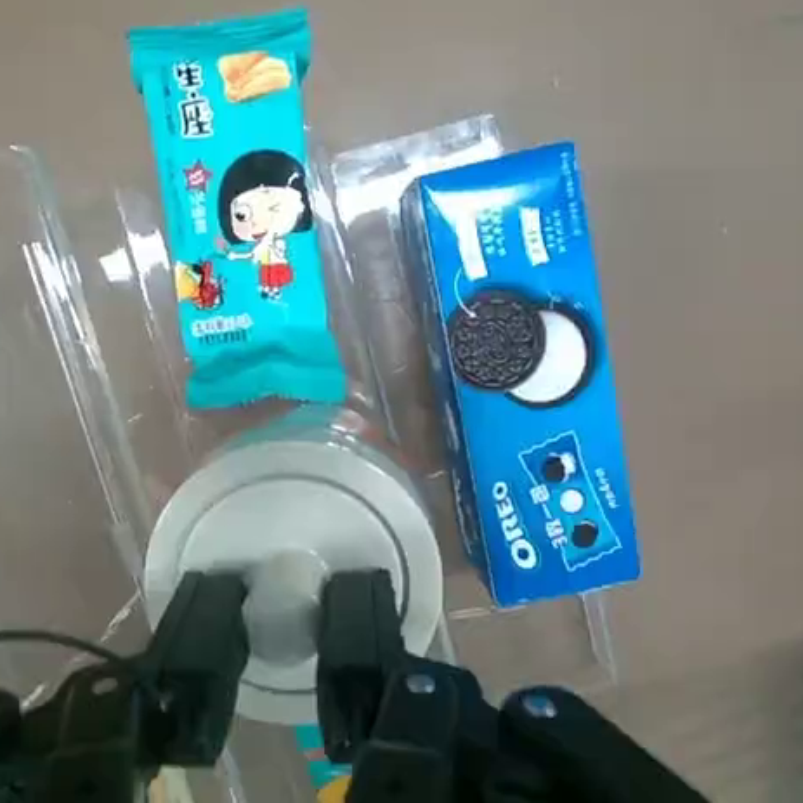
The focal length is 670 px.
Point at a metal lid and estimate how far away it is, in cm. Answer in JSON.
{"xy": [287, 512], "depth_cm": 16.3}
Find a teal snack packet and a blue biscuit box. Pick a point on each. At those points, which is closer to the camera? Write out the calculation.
Teal snack packet: pixel (217, 84), depth ≈ 20.4 cm
Blue biscuit box: pixel (495, 229), depth ≈ 25.1 cm
Depths: 20.4 < 25.1
Answer: teal snack packet
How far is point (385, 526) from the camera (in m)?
0.17
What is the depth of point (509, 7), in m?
0.32
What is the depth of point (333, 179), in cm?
32.6
